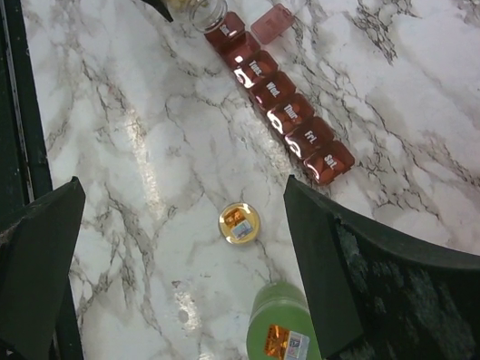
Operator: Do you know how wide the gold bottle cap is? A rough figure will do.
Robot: Approximately 4cm.
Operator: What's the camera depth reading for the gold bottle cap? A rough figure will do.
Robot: Approximately 33cm.
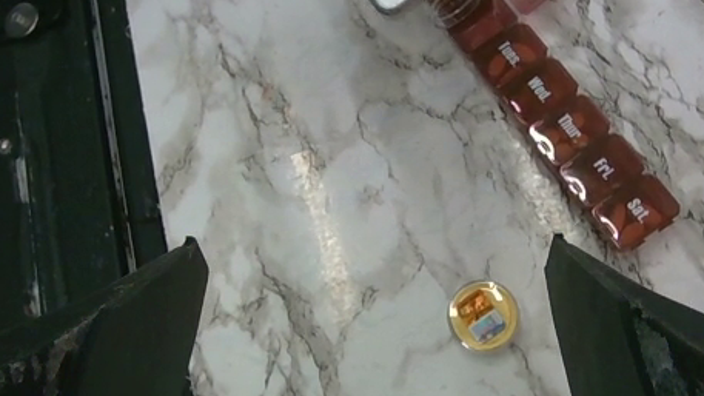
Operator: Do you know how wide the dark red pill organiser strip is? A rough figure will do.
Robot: Approximately 4cm.
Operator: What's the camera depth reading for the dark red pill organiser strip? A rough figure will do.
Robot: Approximately 33cm.
